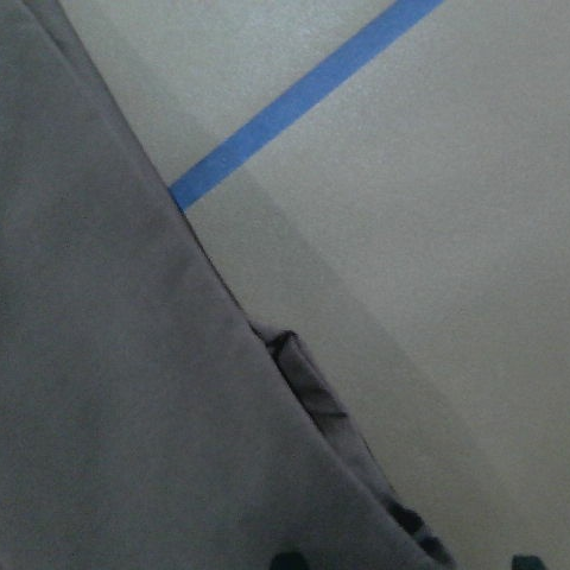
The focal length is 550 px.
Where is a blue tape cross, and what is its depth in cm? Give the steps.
Pixel: (361, 44)
Opposite edges: (294, 83), (313, 106)
Size in the image = sqrt((313 - 294)^2 + (106 - 83)^2) = 30 px
Real size ≈ 1.0 cm
Depth = focal length * real size / size in the image = 550 * 1.0 / 30 = 18.3 cm
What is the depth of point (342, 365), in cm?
16.7
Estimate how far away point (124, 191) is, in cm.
17.9
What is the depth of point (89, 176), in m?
0.181
